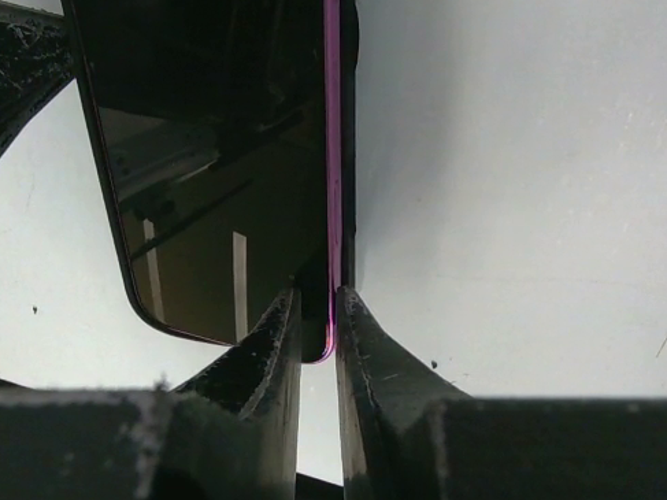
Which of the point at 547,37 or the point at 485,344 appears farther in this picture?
the point at 485,344

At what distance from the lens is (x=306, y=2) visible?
4.64 inches

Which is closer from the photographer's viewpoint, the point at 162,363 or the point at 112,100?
the point at 112,100

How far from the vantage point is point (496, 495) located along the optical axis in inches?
1.23

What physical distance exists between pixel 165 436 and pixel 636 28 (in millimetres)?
127

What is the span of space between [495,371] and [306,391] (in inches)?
2.60

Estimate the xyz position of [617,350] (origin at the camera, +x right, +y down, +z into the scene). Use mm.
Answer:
(79, 28, 151)

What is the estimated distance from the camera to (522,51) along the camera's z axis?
124 mm

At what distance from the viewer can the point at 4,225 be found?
0.192 m

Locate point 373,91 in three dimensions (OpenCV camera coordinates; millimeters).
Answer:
(10, -41, 137)

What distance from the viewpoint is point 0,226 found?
193 millimetres

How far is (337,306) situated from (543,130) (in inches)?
2.60

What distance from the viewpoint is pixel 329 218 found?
140 millimetres

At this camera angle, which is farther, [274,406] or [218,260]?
[218,260]

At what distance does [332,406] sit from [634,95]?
0.438ft

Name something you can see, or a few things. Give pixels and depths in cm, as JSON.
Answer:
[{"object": "case", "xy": [348, 45], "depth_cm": 12.8}]

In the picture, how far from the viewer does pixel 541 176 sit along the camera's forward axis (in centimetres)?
13.5

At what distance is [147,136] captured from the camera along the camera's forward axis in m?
0.145
